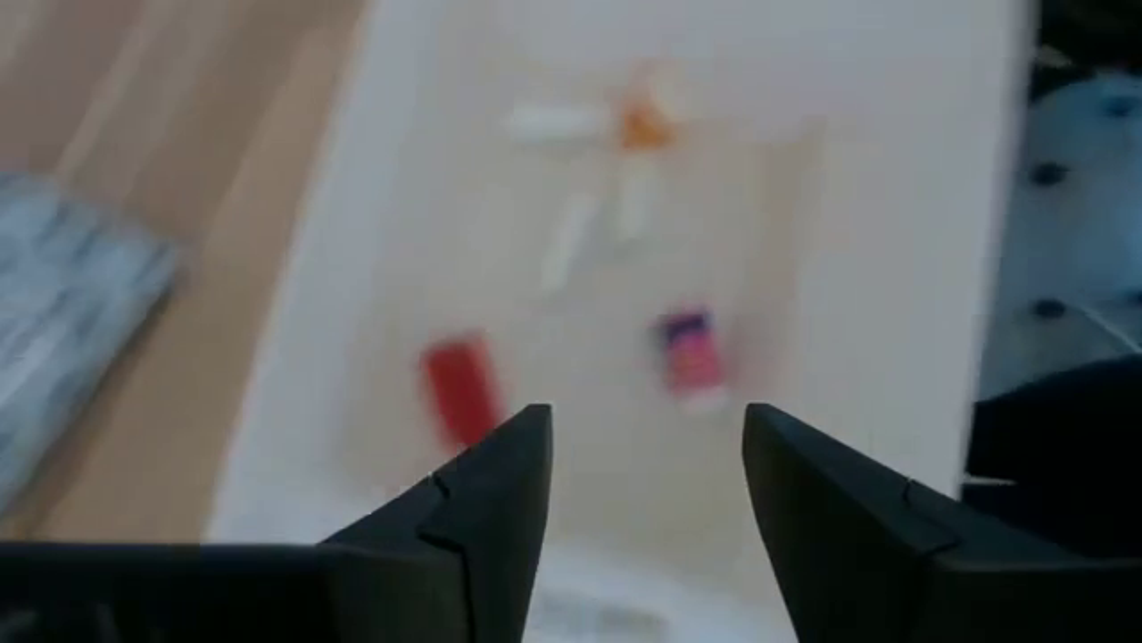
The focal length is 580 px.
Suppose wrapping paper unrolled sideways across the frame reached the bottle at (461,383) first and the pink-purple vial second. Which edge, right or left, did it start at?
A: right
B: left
B
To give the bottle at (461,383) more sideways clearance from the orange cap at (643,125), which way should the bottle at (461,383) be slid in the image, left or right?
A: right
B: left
B
